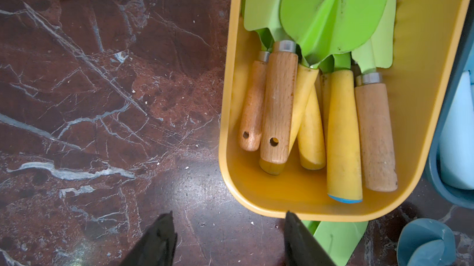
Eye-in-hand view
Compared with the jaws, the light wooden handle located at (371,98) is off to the right.
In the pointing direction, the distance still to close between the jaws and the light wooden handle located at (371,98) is 85 mm.
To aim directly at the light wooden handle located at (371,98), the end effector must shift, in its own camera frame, up.
